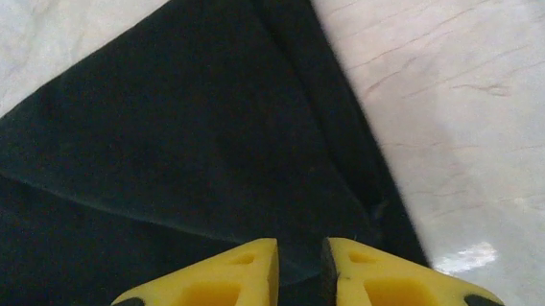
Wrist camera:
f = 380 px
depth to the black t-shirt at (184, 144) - 7.2 in.
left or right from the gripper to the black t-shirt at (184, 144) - Left.
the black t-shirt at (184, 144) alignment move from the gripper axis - Left 2.2 in and down 0.8 in.
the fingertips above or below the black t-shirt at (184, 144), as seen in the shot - Below.
